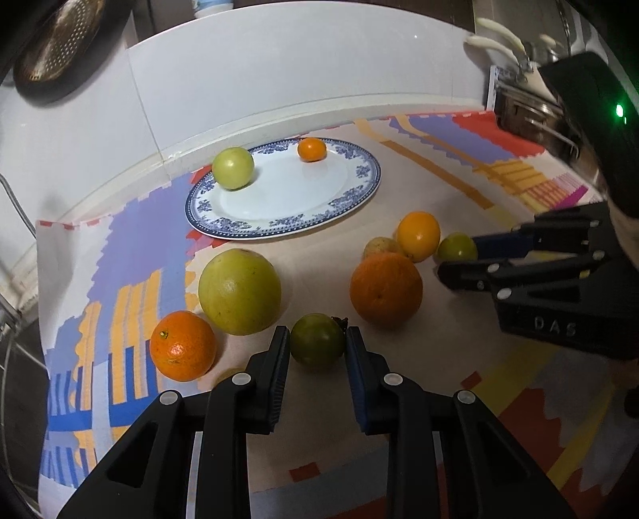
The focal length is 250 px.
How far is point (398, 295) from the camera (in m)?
0.117
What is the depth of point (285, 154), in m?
0.307
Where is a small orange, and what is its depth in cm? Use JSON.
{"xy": [312, 149], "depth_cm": 27.2}
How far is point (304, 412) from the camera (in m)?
0.111
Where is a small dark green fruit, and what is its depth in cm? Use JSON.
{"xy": [316, 345], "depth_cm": 10.6}
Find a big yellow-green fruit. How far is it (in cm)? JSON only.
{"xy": [239, 298], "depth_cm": 12.0}
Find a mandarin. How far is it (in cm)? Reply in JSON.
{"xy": [182, 345], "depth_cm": 11.1}
